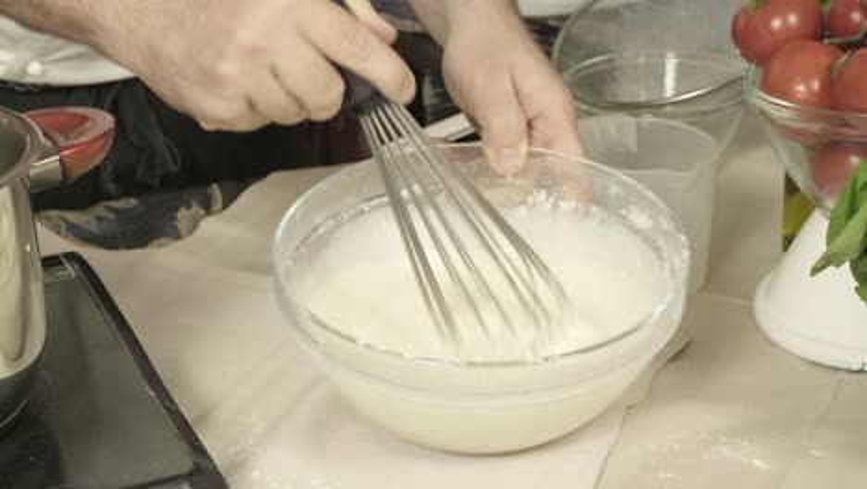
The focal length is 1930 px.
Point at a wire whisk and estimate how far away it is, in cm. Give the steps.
Pixel: (458, 239)
Endpoints: (347, 76), (540, 351)
Apparent size = sqrt((540 - 347)^2 + (351 - 76)^2) = 336 px
True size: about 20.2 cm
Depth = focal length * true size / apparent size = 1930 * 20.2 / 336 = 116.0 cm
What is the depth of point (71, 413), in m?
1.152
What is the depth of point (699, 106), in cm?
145.3
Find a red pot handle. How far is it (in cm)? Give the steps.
Pixel: (76, 136)
Endpoints: (30, 112), (104, 154)
Apparent size = sqrt((104 - 30)^2 + (154 - 112)^2) = 85 px
True size: about 5.0 cm
Depth = focal length * true size / apparent size = 1930 * 5.0 / 85 = 113.5 cm
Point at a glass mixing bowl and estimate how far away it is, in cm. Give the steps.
Pixel: (482, 386)
Endpoints: (293, 326), (682, 308)
Apparent size = sqrt((682 - 293)^2 + (326 - 308)^2) = 389 px
True size: about 22.2 cm
Depth = focal length * true size / apparent size = 1930 * 22.2 / 389 = 110.1 cm
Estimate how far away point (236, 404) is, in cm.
121.1
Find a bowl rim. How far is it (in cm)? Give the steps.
Pixel: (439, 362)
Endpoints: (276, 288), (688, 273)
Apparent size = sqrt((688 - 276)^2 + (288 - 273)^2) = 412 px
True size: about 24.3 cm
Depth = focal length * true size / apparent size = 1930 * 24.3 / 412 = 113.8 cm
